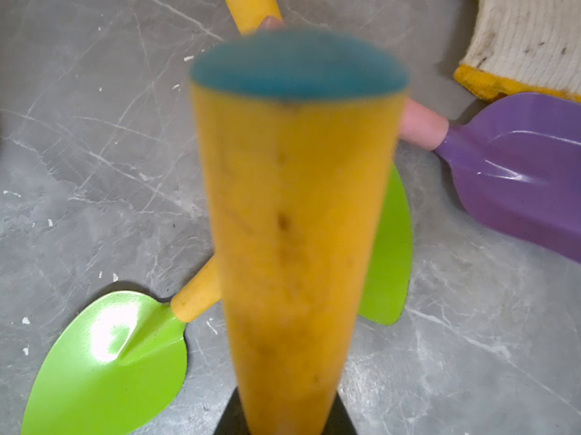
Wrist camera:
Q: A person stands opposite the camera, facing it. Is 'reach right from the purple shovel' the right advice for getting the pink handle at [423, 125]?
A: Yes.
Q: If the photo were cut along a vertical line running between the purple shovel and the pink handle, which piece would hold the purple shovel, the right or left one?
A: Right.
